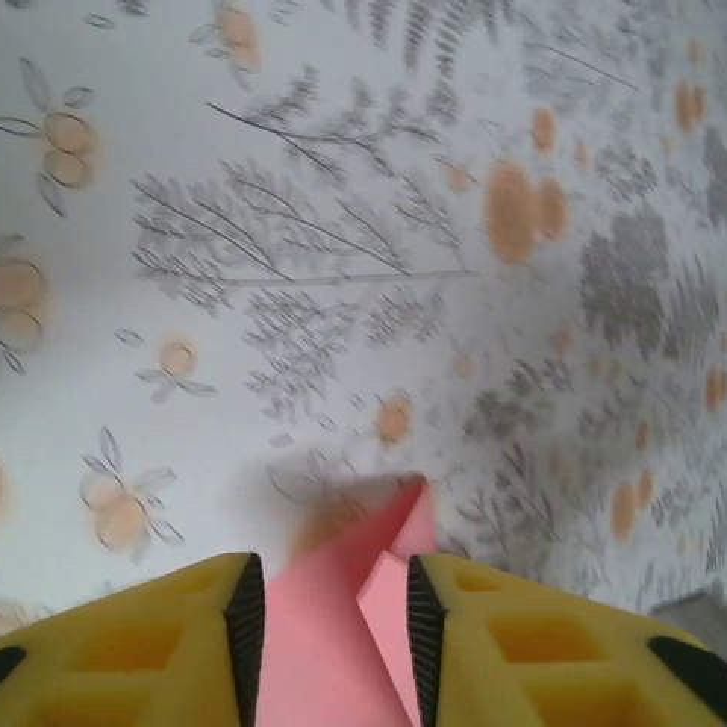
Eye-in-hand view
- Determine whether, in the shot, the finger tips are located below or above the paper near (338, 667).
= above
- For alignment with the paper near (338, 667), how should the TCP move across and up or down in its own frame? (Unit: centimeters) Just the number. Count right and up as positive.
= 0.3, -10.4
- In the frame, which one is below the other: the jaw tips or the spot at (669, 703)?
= the spot at (669, 703)
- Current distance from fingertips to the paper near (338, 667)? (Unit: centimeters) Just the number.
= 12.1
